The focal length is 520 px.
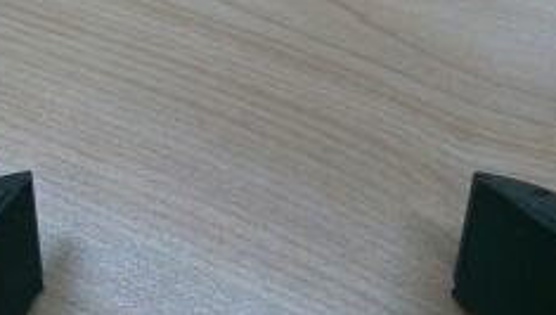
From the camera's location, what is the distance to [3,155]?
109mm

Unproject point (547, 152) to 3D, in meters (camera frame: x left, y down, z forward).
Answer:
(-0.060, -0.001, 0.126)

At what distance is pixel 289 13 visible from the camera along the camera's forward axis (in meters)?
0.137

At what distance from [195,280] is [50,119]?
5.1cm

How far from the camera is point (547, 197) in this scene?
0.084 metres

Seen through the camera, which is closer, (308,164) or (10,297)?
(10,297)

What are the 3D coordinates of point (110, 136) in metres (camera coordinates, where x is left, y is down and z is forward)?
(0.039, -0.005, 0.114)

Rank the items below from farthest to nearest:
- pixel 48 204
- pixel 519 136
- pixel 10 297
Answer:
pixel 519 136
pixel 48 204
pixel 10 297

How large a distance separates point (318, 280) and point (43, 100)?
0.075 metres

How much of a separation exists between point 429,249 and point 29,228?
0.079 m

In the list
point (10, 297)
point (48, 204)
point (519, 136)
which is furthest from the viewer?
point (519, 136)

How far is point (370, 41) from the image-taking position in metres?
0.136

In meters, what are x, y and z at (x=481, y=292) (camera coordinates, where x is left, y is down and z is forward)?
(-0.032, 0.022, 0.088)

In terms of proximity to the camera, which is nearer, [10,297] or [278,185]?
[10,297]

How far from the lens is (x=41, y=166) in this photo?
0.109 m

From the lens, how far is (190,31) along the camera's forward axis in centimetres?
13.1

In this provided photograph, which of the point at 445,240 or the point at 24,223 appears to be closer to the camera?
the point at 24,223

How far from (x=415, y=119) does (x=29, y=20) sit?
0.100 m

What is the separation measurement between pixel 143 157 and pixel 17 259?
0.141 feet

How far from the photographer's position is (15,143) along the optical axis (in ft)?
0.362

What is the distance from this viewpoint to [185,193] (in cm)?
11.0

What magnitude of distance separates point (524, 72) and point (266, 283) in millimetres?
84

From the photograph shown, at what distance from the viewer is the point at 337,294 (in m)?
0.104
